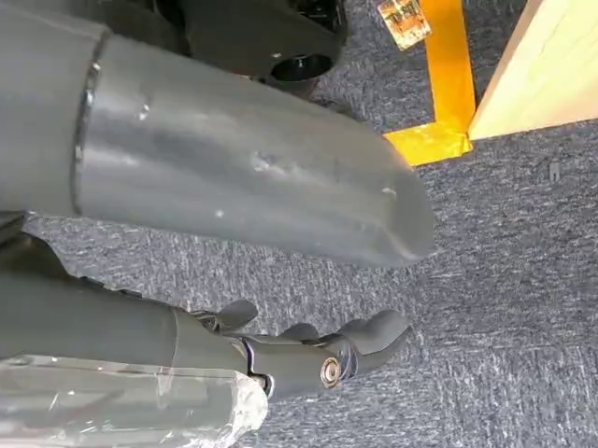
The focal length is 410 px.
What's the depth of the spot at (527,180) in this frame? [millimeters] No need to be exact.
about 591 millimetres
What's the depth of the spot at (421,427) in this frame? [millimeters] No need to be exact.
about 631 millimetres
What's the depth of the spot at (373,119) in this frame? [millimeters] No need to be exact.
about 654 millimetres
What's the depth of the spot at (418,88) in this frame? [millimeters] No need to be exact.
about 634 millimetres
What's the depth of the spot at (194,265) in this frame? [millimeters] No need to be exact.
about 748 millimetres
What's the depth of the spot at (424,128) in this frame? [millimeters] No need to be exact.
about 632 millimetres
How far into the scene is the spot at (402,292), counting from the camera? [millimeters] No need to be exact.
about 642 millimetres
